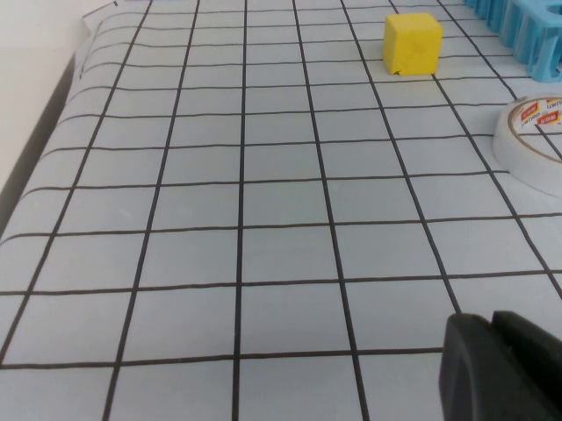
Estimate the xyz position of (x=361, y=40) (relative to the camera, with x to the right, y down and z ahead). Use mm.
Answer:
(72, -162, 494)

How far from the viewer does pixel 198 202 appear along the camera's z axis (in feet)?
1.019

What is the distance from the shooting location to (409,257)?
273 millimetres

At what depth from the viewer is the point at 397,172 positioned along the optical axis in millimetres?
331

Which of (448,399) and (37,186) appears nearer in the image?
(448,399)

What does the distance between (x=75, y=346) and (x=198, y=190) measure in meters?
0.119

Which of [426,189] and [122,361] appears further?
[426,189]

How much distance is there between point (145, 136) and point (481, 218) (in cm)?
22.4

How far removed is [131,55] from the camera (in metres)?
0.473

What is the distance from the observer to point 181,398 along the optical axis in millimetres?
212

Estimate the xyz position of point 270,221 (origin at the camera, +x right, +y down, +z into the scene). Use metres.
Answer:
(-0.007, 0.003, 0.296)

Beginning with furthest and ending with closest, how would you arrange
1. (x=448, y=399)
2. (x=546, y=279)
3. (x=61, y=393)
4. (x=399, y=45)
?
1. (x=399, y=45)
2. (x=546, y=279)
3. (x=61, y=393)
4. (x=448, y=399)

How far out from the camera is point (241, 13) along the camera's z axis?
55.5cm

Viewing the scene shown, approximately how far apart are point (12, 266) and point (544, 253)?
269 millimetres

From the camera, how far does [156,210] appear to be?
305 mm

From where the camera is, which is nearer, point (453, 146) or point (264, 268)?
point (264, 268)

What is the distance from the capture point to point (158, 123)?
0.382 meters

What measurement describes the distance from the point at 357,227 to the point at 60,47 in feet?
1.665

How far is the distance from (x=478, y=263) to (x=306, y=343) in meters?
0.099

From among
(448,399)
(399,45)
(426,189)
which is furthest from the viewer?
(399,45)

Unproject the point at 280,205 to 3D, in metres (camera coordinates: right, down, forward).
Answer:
(-0.001, -0.006, 0.307)

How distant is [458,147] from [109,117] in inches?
9.63

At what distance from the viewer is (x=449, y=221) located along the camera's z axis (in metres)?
0.294
